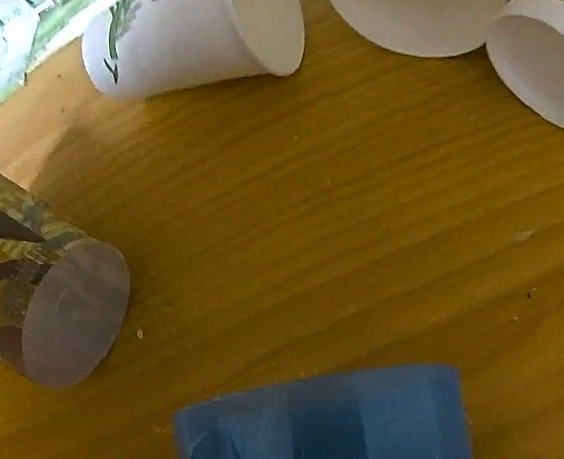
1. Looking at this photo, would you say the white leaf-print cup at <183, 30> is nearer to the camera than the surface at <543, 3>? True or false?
false
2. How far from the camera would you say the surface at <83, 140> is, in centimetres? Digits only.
23.6
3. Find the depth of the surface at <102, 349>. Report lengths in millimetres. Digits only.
163
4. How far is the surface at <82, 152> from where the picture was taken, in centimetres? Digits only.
23.2
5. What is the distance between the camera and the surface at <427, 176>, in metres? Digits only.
0.161
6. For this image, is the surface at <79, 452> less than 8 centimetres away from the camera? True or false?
false
